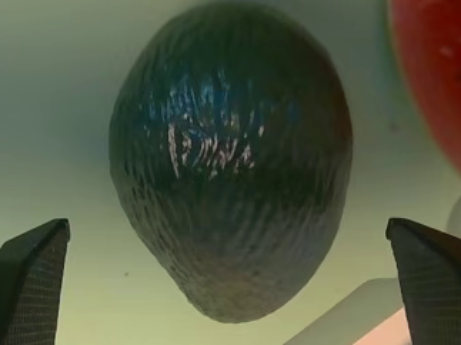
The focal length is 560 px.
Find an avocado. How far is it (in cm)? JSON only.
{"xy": [229, 140], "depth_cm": 12.5}
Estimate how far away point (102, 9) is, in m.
0.14
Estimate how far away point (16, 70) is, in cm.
14.5
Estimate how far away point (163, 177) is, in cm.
12.9
